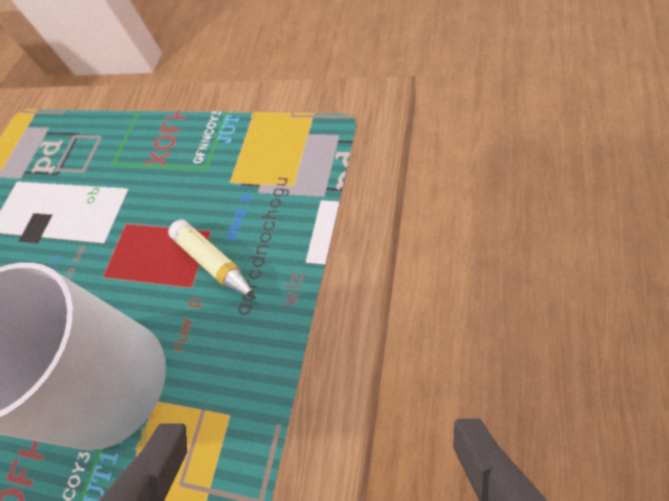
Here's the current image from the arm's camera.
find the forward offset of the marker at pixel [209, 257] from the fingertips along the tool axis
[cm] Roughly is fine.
21 centimetres.
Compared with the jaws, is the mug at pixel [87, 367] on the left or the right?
Left.
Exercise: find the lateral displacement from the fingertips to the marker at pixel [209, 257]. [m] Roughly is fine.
Left by 0.08 metres.
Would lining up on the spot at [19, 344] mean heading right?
No.
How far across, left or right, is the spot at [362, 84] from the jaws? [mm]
Right by 38 millimetres.
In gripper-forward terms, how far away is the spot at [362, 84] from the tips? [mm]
307 millimetres.
